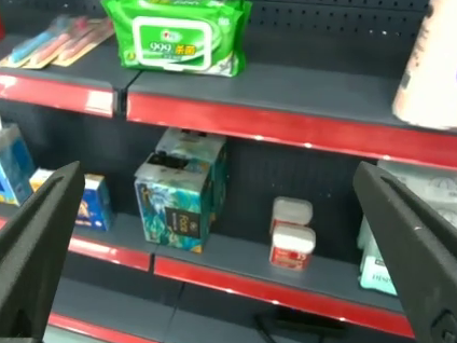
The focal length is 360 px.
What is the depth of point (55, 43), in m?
0.595
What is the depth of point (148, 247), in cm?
78.0
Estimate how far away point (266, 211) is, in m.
0.861
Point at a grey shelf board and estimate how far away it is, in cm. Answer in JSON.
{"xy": [98, 72], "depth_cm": 55.0}
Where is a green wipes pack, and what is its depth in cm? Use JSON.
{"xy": [179, 29], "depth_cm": 49.5}
